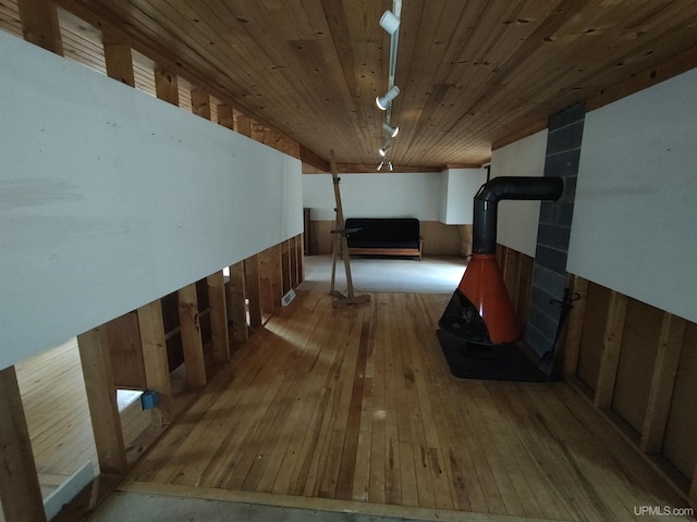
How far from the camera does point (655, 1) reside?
1188 millimetres

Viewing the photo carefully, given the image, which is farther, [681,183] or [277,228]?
[277,228]

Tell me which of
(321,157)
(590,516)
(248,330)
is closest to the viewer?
(590,516)

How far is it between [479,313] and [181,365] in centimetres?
264

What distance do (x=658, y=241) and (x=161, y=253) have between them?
255cm

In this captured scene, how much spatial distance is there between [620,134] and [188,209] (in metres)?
2.62

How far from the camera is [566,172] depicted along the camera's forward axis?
8.46 ft

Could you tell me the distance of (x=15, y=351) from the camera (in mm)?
1072

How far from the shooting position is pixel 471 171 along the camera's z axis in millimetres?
6949

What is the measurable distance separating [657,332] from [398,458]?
5.51 feet

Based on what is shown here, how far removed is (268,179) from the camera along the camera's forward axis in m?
3.25

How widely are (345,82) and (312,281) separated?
3.91m

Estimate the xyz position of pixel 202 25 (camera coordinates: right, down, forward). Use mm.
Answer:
(-659, -1061, 1478)

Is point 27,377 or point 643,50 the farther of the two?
point 27,377

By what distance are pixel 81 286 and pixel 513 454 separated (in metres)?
2.27

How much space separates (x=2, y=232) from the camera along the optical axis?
100 cm

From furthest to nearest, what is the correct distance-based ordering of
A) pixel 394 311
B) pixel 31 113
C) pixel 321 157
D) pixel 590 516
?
pixel 321 157 > pixel 394 311 > pixel 590 516 > pixel 31 113

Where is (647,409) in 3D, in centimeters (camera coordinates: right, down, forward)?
(167, 83, 183)

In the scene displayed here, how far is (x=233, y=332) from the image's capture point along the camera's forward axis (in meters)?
3.31

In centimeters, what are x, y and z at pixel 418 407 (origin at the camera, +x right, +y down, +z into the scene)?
(48, 101, 227)

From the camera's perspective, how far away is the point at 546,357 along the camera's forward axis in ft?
8.78

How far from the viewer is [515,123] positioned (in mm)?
3227
